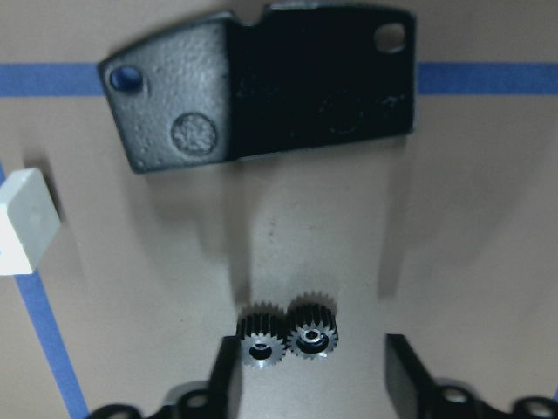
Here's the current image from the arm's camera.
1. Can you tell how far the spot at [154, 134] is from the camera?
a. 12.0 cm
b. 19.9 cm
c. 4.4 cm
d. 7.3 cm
a. 12.0 cm
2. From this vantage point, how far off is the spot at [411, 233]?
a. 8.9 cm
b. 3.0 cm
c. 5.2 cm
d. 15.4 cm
d. 15.4 cm
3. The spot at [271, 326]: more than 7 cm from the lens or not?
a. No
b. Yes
b. Yes
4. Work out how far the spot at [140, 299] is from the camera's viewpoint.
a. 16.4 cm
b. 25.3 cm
a. 16.4 cm
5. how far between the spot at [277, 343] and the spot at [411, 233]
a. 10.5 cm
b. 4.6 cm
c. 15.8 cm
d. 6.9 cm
d. 6.9 cm
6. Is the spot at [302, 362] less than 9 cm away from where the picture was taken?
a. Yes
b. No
b. No
